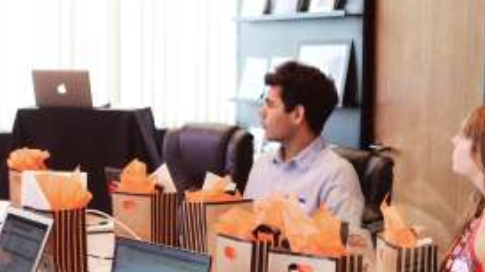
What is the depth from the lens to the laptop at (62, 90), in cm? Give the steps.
Edges: (33, 88), (91, 88)
Physical size across the line of sight ~ 33.1 cm
Size in the image = 91 - 33 = 58 px
Focal length ~ 1160 px
Depth = focal length * physical size / size in the image = 1160 * 33.1 / 58 = 662.0 cm
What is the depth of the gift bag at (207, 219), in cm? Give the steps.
Edges: (178, 205), (250, 205)
Physical size across the line of sight ~ 20.1 cm
Size in the image = 250 - 178 = 72 px
Depth = focal length * physical size / size in the image = 1160 * 20.1 / 72 = 323.8 cm
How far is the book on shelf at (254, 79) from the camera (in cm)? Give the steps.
Edges: (257, 57), (247, 100)
Physical size across the line of sight ~ 29.8 cm
Size in the image = sqrt((257 - 247)**2 + (100 - 57)**2) = 44 px
Depth = focal length * physical size / size in the image = 1160 * 29.8 / 44 = 785.6 cm
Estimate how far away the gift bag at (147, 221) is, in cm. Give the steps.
Edges: (111, 215), (177, 215)
Physical size across the line of sight ~ 19.6 cm
Size in the image = 177 - 111 = 66 px
Depth = focal length * physical size / size in the image = 1160 * 19.6 / 66 = 344.5 cm
